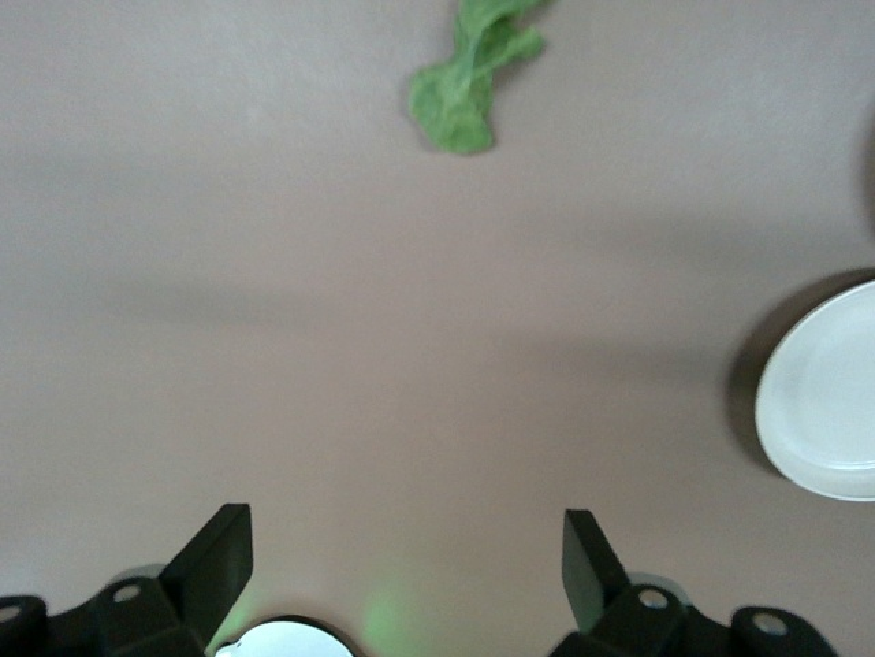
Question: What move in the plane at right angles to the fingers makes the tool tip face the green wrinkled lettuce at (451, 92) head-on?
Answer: 0.017 metres to the right, 0.207 metres up

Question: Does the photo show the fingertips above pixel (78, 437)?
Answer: No

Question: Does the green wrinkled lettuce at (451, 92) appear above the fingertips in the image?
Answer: Yes

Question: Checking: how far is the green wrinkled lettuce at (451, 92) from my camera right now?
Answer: About 0.354 metres

